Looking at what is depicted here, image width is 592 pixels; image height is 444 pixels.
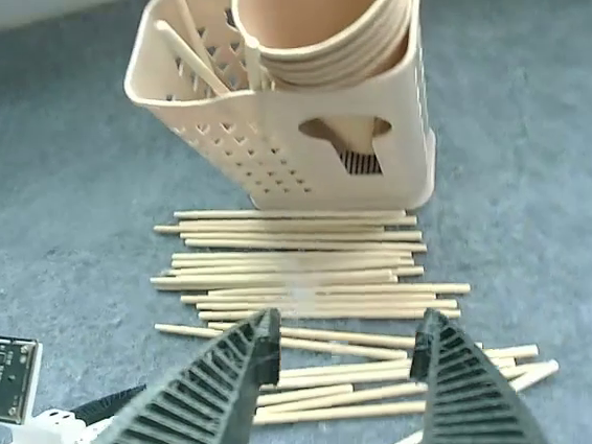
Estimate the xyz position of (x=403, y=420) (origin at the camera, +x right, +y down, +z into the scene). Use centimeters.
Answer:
(6.7, 12.4, 29.1)

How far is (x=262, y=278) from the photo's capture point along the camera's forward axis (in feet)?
1.14

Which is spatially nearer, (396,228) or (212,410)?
(212,410)

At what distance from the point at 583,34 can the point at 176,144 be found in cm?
33.7

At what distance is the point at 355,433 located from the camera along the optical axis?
0.30m

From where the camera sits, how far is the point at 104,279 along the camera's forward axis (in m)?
0.41

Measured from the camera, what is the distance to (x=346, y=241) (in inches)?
13.41

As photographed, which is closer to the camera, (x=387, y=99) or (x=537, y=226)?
(x=387, y=99)

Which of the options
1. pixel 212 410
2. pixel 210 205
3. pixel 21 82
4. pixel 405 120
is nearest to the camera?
pixel 212 410

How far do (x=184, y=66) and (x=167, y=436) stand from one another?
25.5cm

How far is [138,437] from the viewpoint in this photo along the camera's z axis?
83 mm

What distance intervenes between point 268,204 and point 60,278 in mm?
204

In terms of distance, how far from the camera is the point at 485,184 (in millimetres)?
324

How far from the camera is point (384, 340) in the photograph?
308mm

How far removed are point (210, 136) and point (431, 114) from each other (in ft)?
0.59

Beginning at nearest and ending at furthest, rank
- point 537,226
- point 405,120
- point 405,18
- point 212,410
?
point 212,410
point 405,18
point 405,120
point 537,226

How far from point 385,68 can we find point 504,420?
0.534 feet

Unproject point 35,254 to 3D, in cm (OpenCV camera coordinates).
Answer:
(-23.9, 3.0, 44.2)

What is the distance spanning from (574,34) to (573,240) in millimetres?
159

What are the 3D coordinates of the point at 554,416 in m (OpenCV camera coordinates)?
(0.149, 0.112, 0.265)

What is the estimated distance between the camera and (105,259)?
1.352 feet

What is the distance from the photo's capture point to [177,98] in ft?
0.96
